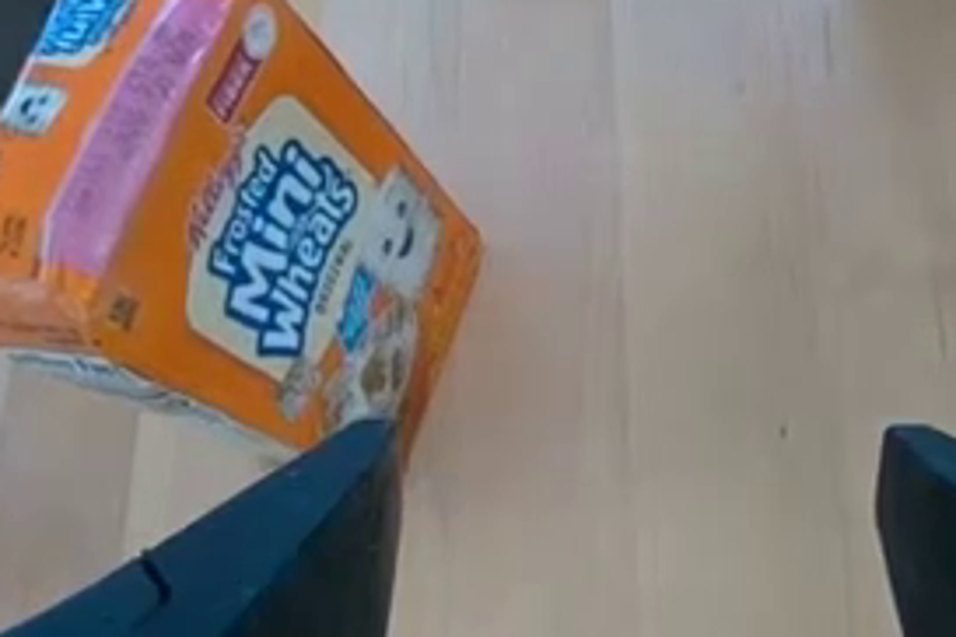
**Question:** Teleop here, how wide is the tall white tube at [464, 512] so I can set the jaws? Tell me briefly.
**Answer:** This photo doesn't show any tall white tube.

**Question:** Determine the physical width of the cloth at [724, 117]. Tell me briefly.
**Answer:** I can't find the cloth in this picture.

